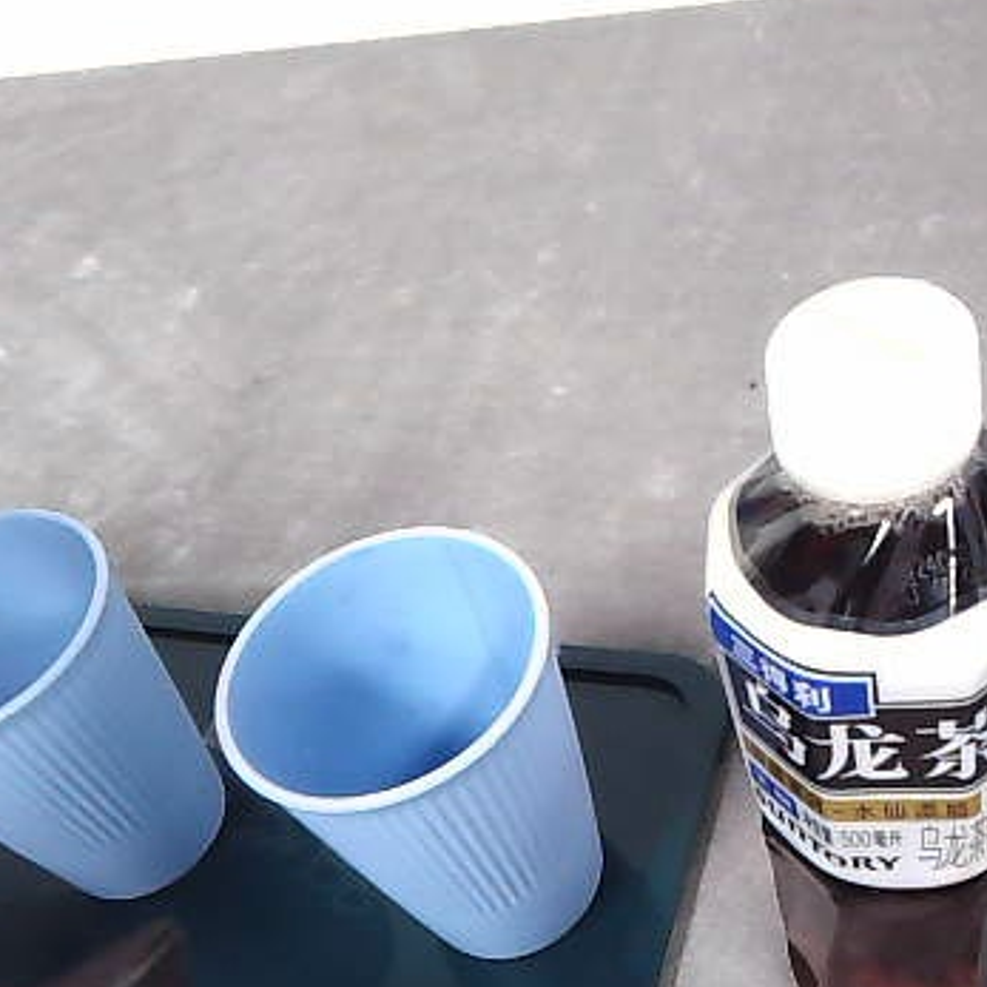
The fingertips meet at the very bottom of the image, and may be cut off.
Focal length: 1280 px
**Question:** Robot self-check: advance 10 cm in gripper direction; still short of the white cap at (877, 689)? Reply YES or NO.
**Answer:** NO

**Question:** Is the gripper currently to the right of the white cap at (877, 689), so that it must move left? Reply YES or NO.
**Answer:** NO

